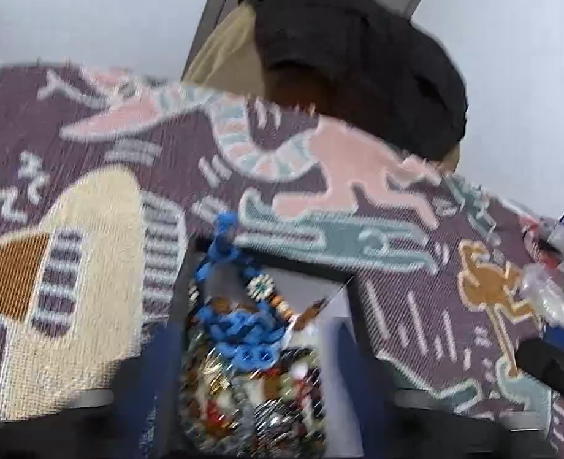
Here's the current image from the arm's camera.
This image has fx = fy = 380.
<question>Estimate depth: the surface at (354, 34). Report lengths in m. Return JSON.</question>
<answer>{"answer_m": 0.571}</answer>
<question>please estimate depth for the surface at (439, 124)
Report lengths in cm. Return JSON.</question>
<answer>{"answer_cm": 63.9}</answer>
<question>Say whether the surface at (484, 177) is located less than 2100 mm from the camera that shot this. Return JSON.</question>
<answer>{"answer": true}</answer>
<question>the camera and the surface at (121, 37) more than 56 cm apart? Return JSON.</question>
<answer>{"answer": true}</answer>
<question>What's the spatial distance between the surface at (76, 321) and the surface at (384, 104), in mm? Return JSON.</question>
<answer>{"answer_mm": 600}</answer>
